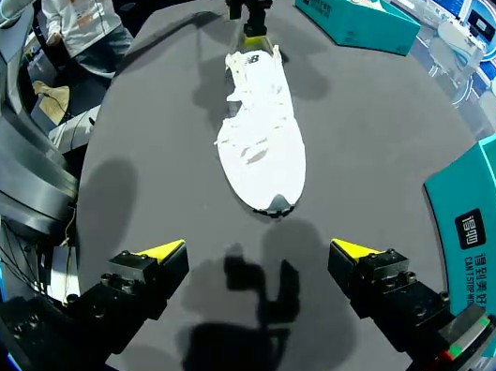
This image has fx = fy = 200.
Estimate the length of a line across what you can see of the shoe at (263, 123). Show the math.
True size ≈ 10.1 cm
Edges: (217, 135), (295, 116)
Size in pixels = √((295 - 217)² + (135 - 116)²) = 80 px
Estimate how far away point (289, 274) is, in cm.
21.4
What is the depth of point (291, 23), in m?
0.480
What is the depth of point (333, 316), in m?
0.188
